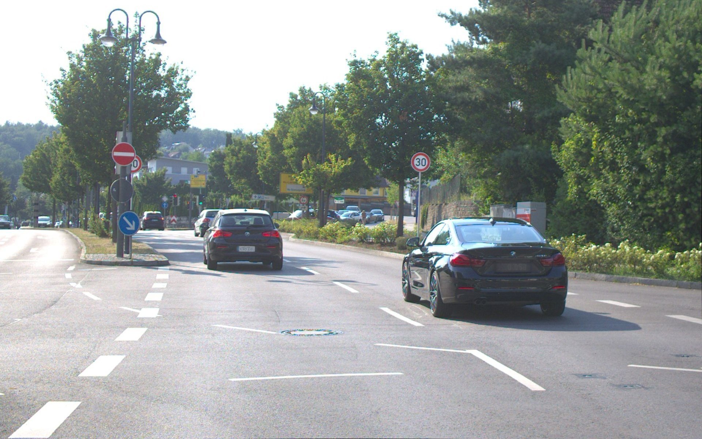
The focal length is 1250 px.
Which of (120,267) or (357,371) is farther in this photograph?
(120,267)

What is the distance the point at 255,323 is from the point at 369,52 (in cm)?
2759

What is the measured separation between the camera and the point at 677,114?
29.3 meters

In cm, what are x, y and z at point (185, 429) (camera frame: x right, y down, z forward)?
(-110, 143, 842)

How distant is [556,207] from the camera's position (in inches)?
1455

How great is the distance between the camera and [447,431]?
847 cm

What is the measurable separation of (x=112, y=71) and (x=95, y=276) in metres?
18.1

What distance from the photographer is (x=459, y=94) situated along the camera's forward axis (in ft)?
134

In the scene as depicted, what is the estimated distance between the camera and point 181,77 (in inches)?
1723

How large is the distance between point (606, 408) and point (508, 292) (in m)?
6.76

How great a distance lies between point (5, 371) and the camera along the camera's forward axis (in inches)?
444

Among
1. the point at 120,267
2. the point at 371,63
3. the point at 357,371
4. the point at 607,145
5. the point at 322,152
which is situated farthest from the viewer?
the point at 322,152

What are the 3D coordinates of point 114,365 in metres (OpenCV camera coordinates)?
(-2.19, 1.40, 11.70)

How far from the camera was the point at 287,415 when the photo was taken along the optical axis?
354 inches

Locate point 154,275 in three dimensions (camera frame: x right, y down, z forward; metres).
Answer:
(-4.09, 1.27, 26.40)

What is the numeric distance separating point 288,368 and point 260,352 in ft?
4.71

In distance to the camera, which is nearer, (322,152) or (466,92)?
(466,92)

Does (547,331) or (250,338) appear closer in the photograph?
(250,338)

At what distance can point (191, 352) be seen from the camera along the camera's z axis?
12.8 m

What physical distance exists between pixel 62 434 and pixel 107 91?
1412 inches

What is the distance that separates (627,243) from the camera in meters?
32.1

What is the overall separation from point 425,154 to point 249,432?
1199 inches

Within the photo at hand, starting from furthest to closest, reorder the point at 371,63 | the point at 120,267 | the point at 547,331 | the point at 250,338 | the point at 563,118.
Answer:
1. the point at 371,63
2. the point at 563,118
3. the point at 120,267
4. the point at 547,331
5. the point at 250,338
